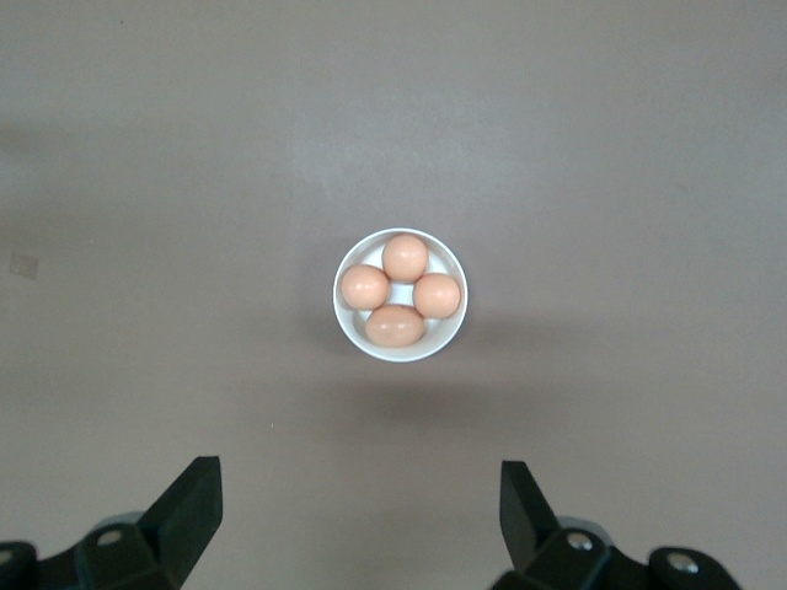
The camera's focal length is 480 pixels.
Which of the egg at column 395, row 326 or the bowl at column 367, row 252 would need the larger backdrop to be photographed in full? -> the bowl
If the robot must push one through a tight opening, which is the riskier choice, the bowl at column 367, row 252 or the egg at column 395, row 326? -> the bowl
